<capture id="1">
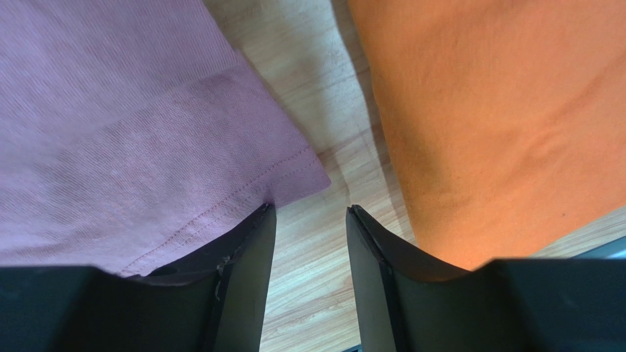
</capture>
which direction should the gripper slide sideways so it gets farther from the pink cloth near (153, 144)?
Right.

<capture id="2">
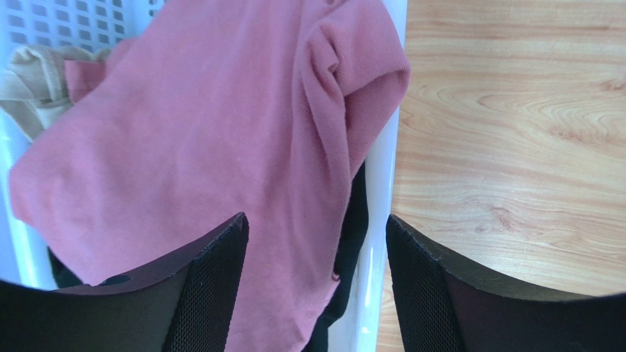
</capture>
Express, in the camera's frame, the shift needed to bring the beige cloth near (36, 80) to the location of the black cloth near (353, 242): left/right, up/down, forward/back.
Right by 20.1 cm; down by 9.8 cm; back by 3.1 cm.

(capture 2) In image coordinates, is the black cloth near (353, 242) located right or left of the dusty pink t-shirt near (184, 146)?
Right.

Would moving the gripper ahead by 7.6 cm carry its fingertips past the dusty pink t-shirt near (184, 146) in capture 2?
Yes.

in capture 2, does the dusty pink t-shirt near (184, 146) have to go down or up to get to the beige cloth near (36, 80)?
Up.

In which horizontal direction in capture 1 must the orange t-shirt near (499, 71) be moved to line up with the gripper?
Left.

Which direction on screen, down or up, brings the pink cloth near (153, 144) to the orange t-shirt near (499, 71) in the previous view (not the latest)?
Up.

